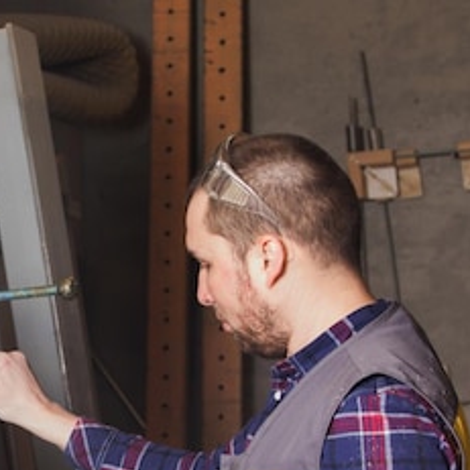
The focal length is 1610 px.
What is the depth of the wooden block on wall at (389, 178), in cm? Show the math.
Endpoints: (348, 173), (421, 173)
Physical span ≈ 21.9 cm
Span in pixels = 421 - 348 = 73 px
Distance = focal length · physical span / span in pixels = 1610 · 21.9 / 73 = 483.0 cm
